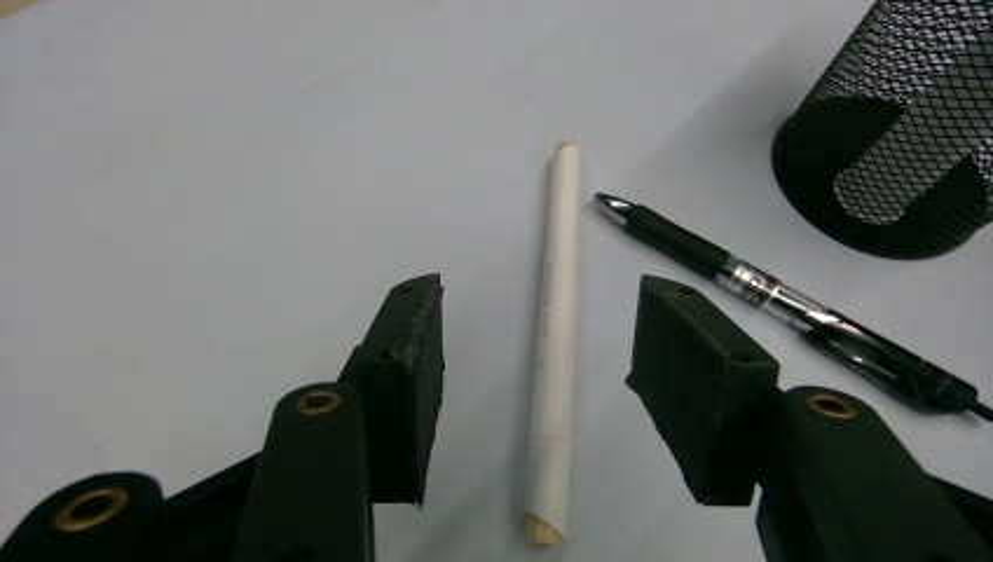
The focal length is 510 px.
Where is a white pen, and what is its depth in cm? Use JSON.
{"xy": [549, 450], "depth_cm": 15.4}
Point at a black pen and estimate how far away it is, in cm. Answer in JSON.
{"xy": [914, 380], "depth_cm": 16.5}
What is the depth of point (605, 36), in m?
0.256
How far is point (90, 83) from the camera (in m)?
0.236
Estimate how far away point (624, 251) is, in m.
0.195
